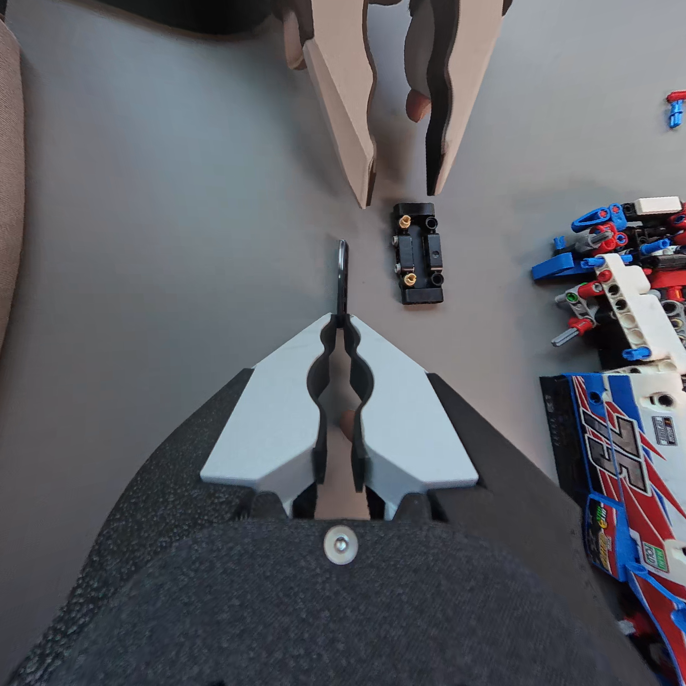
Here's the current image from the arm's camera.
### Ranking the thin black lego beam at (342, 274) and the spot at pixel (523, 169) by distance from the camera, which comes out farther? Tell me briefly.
The spot at pixel (523, 169) is more distant.

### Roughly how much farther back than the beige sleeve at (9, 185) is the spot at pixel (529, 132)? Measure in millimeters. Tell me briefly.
Just about 46mm.

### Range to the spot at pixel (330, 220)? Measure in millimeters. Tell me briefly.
162mm.

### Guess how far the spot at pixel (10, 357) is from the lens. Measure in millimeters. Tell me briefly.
138mm, roughly.

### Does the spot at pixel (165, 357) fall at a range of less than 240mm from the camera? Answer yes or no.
Yes

